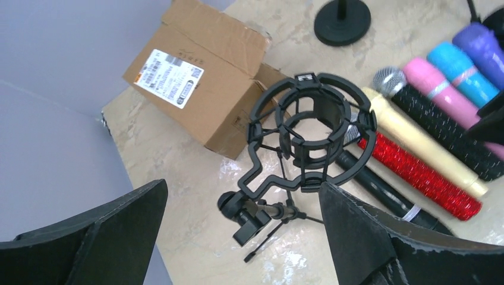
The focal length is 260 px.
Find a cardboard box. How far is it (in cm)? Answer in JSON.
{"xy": [197, 71], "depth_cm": 43.2}
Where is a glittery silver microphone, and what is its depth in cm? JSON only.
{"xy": [469, 151], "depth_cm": 37.6}
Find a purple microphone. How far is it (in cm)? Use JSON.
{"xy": [475, 40], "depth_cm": 39.9}
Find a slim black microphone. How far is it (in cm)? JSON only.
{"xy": [399, 205], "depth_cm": 38.4}
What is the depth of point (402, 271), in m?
0.066
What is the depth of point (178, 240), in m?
0.509
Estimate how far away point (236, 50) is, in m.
0.410
